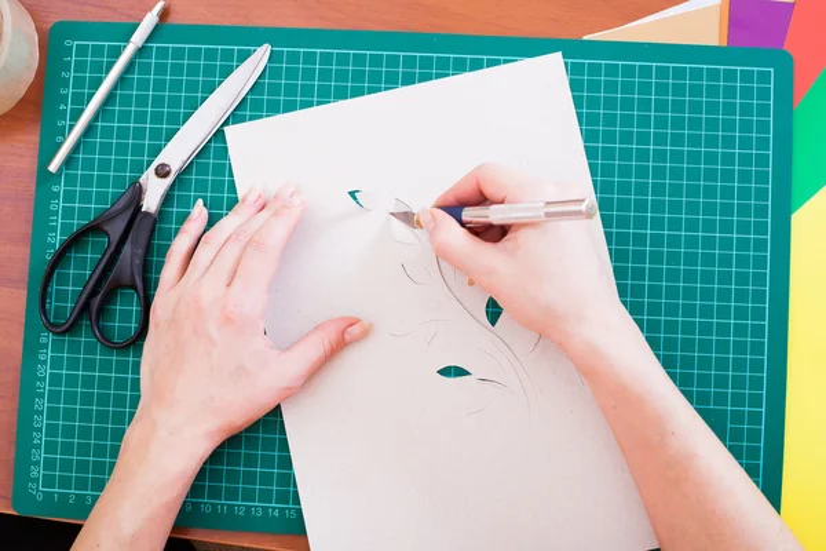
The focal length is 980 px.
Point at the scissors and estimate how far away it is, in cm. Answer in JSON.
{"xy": [145, 212], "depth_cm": 57.9}
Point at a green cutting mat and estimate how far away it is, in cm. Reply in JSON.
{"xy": [646, 182], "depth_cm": 58.3}
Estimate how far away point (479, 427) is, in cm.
57.0
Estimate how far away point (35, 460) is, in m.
0.585
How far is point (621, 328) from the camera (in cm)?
52.7
